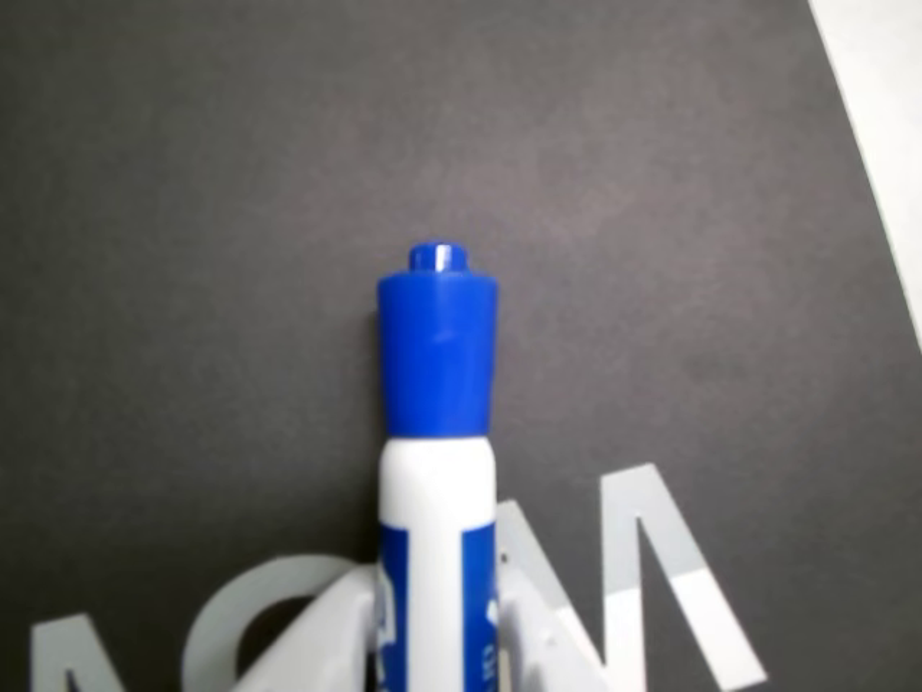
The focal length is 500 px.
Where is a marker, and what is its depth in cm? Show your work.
Location: (437, 611)
Endpoints: (381, 467), (494, 467)
Size in pixels = 494 - 381 = 113 px
Real size ≈ 1.6 cm
Distance from the camera = focal length × real size / size in pixels = 500 × 1.6 / 113 = 7.1 cm
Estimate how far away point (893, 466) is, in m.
0.087
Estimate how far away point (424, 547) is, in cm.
6.5
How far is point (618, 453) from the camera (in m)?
0.085
